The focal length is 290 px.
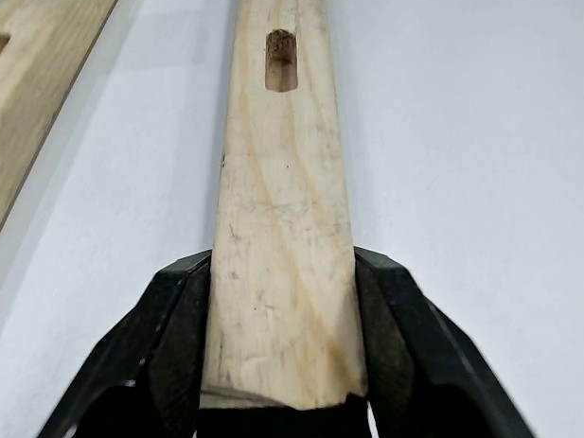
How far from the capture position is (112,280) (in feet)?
0.35

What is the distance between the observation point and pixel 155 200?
0.12 metres

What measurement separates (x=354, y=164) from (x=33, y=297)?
136mm

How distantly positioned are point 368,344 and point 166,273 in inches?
2.12

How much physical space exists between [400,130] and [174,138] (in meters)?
0.10

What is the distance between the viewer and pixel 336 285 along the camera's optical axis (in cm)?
7.9

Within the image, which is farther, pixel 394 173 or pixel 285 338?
pixel 394 173

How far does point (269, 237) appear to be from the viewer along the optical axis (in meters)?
0.09

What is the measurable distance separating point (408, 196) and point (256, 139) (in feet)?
0.22

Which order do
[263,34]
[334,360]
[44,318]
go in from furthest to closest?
1. [263,34]
2. [44,318]
3. [334,360]

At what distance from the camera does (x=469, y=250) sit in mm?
111

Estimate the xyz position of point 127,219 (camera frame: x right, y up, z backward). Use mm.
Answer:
(-68, 0, -117)

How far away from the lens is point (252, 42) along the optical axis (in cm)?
12.5

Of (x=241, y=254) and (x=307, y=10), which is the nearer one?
(x=241, y=254)

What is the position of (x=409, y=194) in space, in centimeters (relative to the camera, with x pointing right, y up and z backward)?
(4.9, 1.0, -12.1)

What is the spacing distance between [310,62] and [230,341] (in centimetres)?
10.8

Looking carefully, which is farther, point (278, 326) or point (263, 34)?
point (263, 34)

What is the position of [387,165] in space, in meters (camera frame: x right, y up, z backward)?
(0.041, 0.023, -0.128)

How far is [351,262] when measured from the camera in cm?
8.2

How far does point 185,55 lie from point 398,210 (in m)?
0.14

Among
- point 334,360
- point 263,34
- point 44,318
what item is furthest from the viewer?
point 263,34

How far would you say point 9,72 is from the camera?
0.411 feet

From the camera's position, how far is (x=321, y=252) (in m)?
0.08
